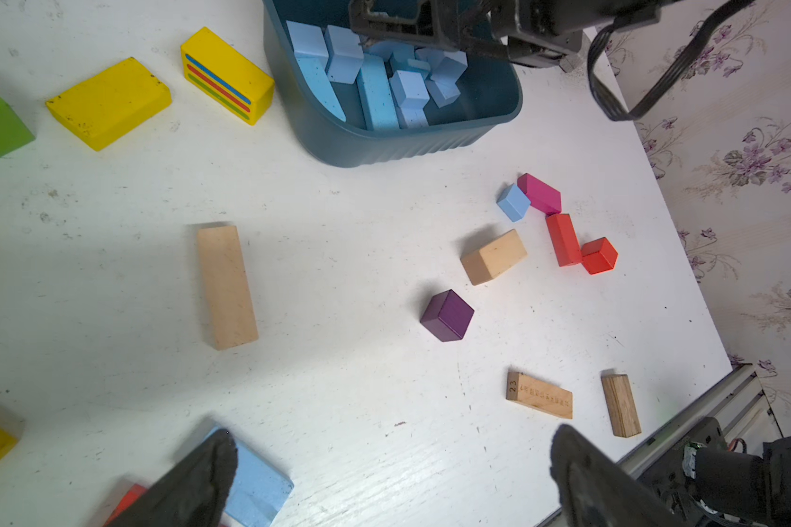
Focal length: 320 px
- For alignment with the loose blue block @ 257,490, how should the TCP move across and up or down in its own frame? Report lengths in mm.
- left 81 millimeters and down 107 millimeters
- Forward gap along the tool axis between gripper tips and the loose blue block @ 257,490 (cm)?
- roughly 4.7 centimeters
